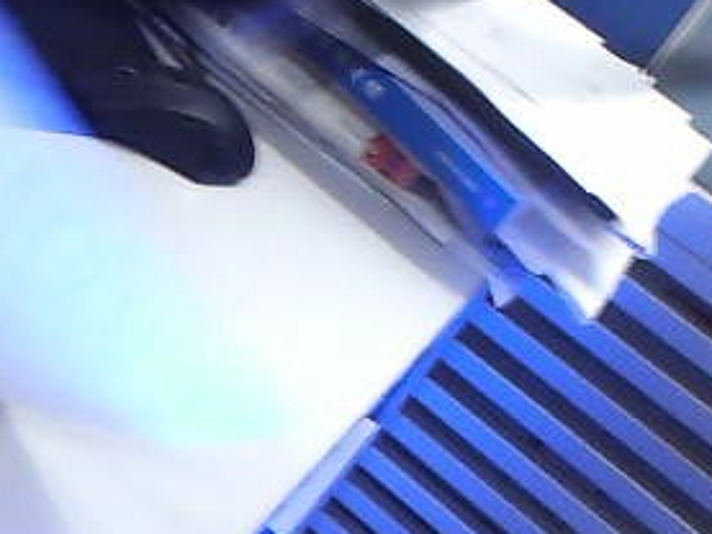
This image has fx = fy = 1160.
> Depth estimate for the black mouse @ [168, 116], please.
0.625 m
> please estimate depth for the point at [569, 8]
0.973 m
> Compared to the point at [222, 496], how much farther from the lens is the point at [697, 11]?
0.491 m
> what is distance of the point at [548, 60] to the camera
0.788 m
